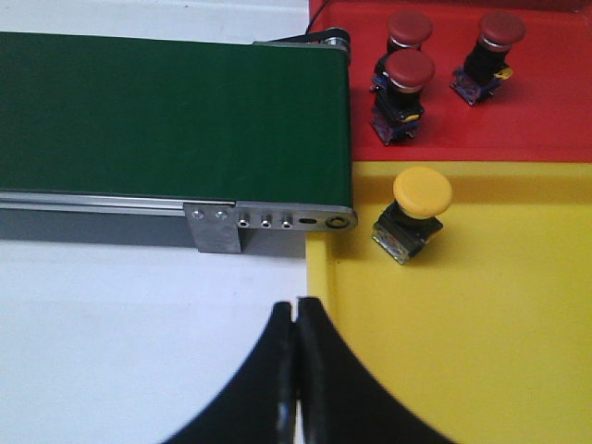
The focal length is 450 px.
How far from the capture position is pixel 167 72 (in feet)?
1.145

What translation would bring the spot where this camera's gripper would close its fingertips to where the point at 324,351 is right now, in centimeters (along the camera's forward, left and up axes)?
(-3.0, -0.3, 0.5)

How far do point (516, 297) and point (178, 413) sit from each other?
0.823 ft

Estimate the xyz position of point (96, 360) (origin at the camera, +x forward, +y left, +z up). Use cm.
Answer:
(31.1, 13.3, -10.1)

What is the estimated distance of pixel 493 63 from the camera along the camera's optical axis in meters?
0.400

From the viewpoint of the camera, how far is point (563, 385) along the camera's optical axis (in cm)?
30.7

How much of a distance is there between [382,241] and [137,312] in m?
0.188

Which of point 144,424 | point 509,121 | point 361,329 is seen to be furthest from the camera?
point 509,121

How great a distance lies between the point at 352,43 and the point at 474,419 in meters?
0.364

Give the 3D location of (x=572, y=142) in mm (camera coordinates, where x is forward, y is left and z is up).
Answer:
(418, -254, 62)

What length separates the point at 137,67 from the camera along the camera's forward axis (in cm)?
35.1

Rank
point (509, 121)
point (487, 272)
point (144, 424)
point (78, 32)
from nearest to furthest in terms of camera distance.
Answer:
point (144, 424) → point (487, 272) → point (509, 121) → point (78, 32)

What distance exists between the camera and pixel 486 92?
42.6 cm

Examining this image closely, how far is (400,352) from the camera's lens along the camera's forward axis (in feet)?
1.037

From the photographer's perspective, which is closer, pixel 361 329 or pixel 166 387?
pixel 166 387

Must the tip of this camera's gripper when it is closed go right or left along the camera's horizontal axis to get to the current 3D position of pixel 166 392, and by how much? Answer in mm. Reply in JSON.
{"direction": "left", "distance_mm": 86}

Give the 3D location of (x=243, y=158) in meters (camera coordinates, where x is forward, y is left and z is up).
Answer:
(0.312, 0.034, 0.036)

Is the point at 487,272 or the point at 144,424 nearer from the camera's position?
the point at 144,424

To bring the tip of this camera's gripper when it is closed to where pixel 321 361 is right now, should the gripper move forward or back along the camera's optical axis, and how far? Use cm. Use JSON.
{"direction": "back", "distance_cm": 3.3}

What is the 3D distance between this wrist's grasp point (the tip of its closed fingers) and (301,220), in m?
0.187

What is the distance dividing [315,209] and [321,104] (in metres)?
0.091

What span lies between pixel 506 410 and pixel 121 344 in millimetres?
260

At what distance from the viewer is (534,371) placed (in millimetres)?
311

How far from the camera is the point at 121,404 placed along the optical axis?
11.70 inches

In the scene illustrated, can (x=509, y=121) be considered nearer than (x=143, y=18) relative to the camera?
Yes

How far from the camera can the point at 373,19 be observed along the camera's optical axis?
1.634ft

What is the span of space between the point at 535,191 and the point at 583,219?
0.047 m
